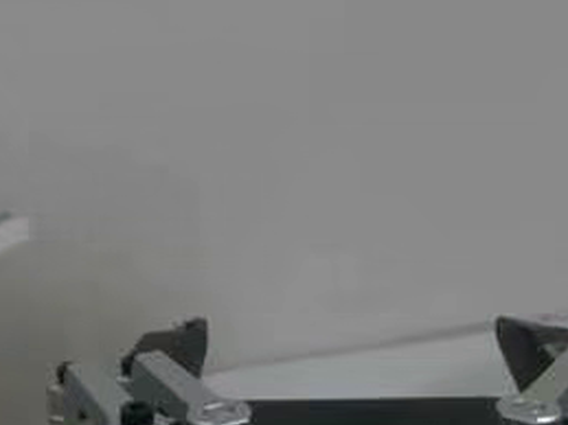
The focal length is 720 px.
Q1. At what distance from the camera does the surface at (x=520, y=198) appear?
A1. 67.5cm, roughly.

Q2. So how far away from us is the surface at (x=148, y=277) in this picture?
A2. 78.9cm from the camera.

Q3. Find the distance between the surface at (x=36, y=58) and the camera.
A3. Roughly 76.0cm from the viewpoint.

